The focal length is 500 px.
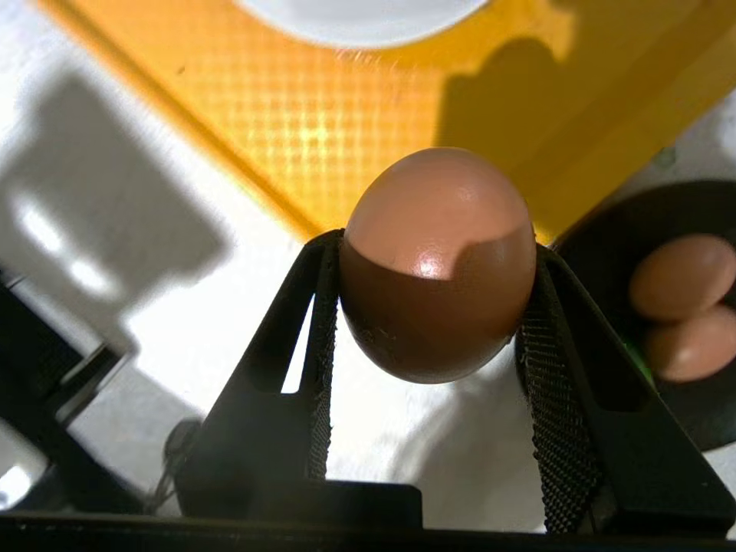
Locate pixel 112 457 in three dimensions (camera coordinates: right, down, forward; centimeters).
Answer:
(-21.1, 15.0, 41.3)

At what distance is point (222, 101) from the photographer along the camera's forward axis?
283mm

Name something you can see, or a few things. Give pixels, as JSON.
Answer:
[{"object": "egg", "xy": [437, 223]}]

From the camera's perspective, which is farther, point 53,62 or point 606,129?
point 53,62

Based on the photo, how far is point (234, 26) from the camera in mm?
265

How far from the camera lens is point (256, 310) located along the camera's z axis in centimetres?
34.3

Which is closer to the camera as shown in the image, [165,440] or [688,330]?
[688,330]

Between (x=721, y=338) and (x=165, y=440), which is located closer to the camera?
(x=721, y=338)

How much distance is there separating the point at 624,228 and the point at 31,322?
0.407 m

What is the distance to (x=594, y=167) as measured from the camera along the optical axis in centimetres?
25.3

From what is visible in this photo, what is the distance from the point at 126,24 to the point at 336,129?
0.124 metres

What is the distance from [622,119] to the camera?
0.245m

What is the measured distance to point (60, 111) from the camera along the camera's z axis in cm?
29.6

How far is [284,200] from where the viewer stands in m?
0.299

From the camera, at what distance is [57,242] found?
0.335 m

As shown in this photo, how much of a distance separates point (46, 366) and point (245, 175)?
22.7cm

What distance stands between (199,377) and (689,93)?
354 mm

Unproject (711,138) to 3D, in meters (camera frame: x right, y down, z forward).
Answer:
(0.190, -0.076, 0.265)
